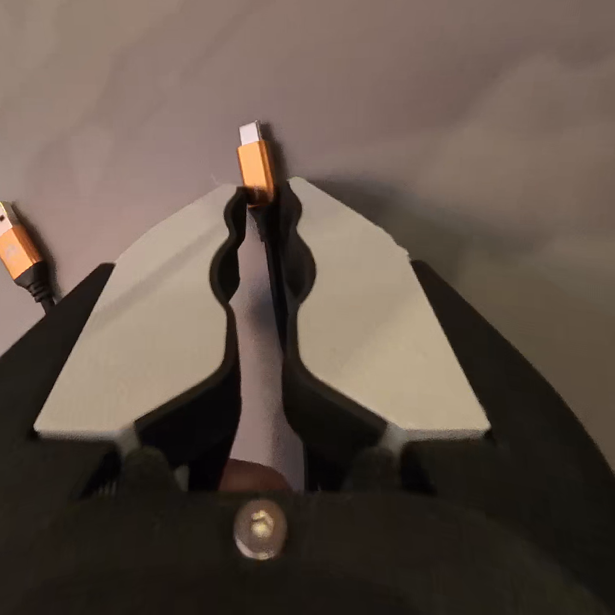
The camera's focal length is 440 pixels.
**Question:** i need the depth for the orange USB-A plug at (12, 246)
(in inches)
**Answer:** Looks like 6.2 inches.

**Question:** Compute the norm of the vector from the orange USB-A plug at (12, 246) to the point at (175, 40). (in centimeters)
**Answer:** Somewhere around 9.9 centimeters.

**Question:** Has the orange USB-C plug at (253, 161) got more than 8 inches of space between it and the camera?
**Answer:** nope

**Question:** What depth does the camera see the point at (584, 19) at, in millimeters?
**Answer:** Depth: 115 millimeters.

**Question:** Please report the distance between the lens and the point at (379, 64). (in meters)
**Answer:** Around 0.127 meters.

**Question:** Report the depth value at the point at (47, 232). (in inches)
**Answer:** The camera is 6.3 inches from the point at (47, 232).

